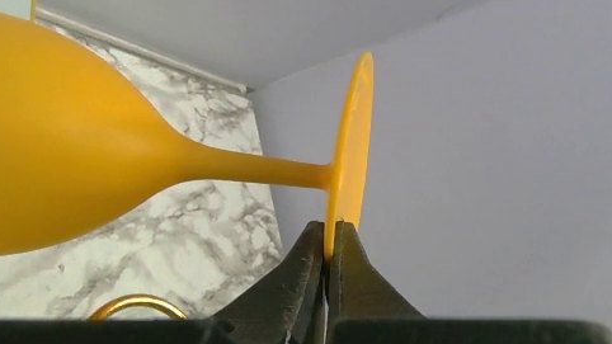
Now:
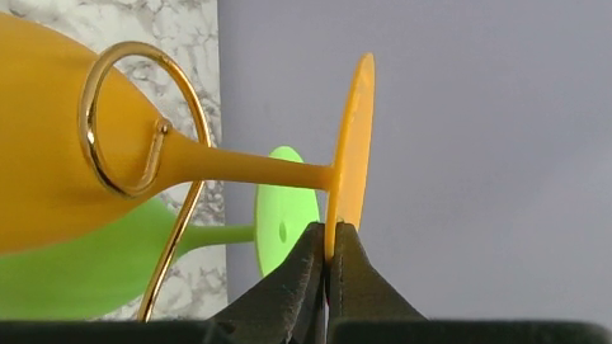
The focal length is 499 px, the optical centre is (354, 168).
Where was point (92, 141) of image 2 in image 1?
out of view
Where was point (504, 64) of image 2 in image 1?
[541, 114]
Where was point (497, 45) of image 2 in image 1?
[529, 97]
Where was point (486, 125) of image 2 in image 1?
[538, 178]
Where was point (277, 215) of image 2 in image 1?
out of view
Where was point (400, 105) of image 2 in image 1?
[446, 177]
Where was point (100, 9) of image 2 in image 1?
hidden
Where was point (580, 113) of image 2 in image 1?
out of view
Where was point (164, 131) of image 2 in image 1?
moved
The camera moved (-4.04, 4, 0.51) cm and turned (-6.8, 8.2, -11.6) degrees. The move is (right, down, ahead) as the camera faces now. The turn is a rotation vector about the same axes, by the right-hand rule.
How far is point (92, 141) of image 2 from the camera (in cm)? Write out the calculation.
In image 1: out of view, so can't triangulate
Estimated depth ≈ 13.0 cm
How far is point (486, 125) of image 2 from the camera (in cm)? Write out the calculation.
In image 1: (538, 178)
Lens distortion: small
With the camera's turn undone = (538, 178) rotated by (6.8, -8.2, 11.6) degrees = (461, 148)
Parallax in x = 461 − 486 = -25 px
Pixels from centre = 461 − 354 = 107 px
Depth = (focal length × move right − pixels from centre × move ahead) ÷ parallax = (499 × (-4.04) − 107 × 0.51) ÷ (-25) = (-2015.96 − 54.57) ÷ (-25) = -2070.53 ÷ (-25) = 82.8 cm
